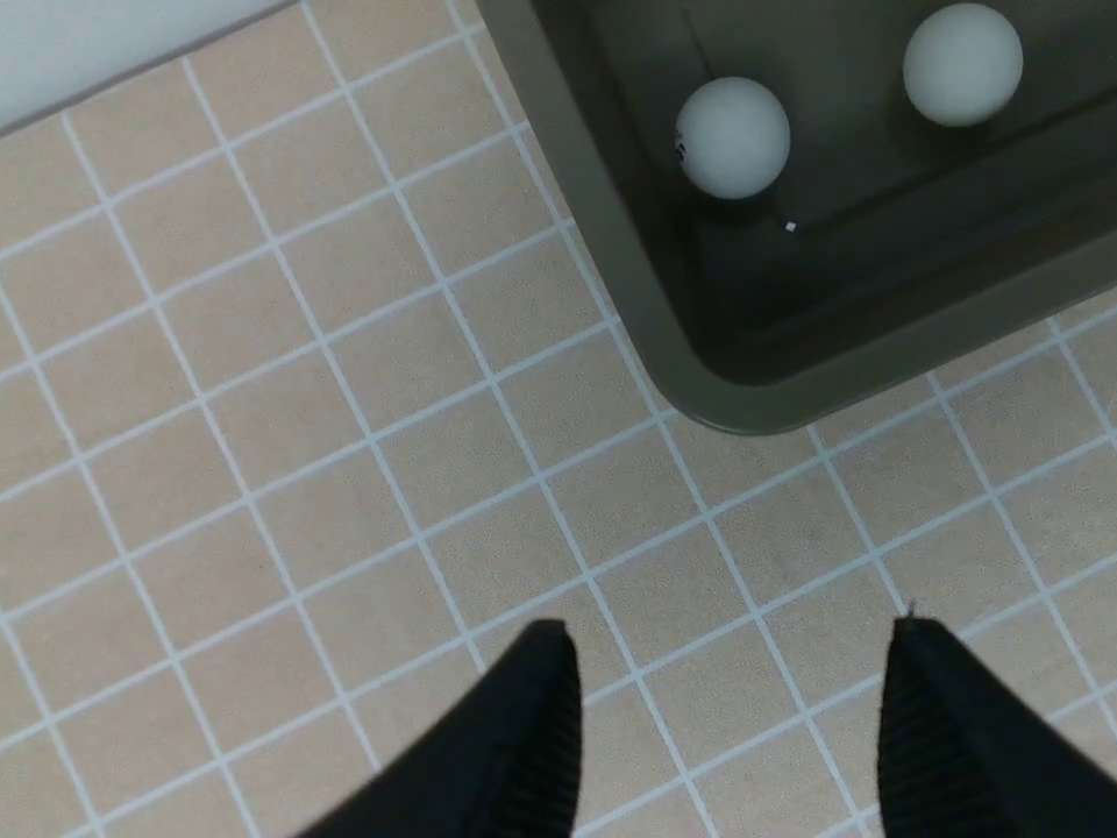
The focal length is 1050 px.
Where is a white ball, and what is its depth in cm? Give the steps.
Pixel: (962, 59)
Edge pixels: (903, 65), (1023, 65)
Span in the image = 1023 − 903 = 120 px
Physical span ≈ 4.1 cm
Depth = focal length × physical span ÷ span in the image = 1050 × 4.1 ÷ 120 = 35.9 cm
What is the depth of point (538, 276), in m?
0.384
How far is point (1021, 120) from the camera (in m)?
0.390
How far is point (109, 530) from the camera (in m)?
0.377
